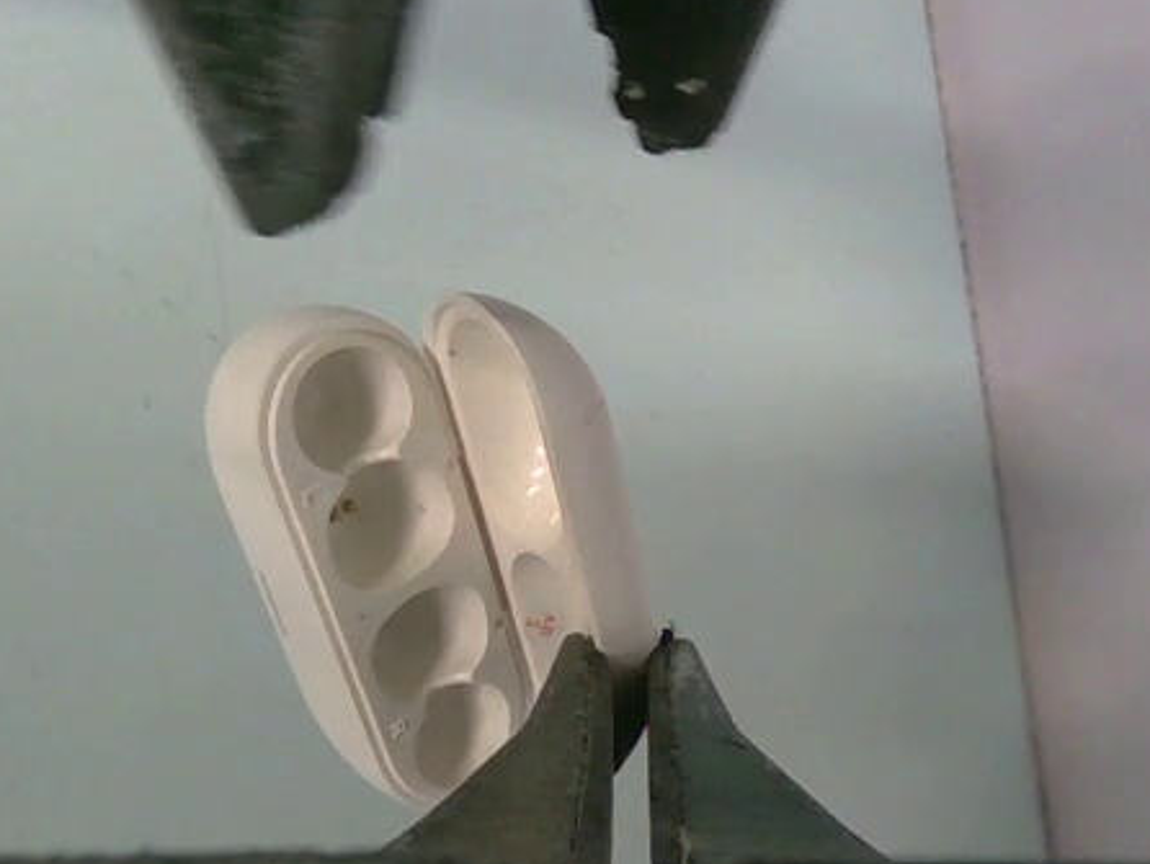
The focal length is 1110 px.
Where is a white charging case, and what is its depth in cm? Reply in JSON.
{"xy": [413, 462], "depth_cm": 12.8}
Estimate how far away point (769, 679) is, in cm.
49.7
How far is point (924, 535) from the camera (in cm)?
56.2
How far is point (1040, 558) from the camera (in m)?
0.580
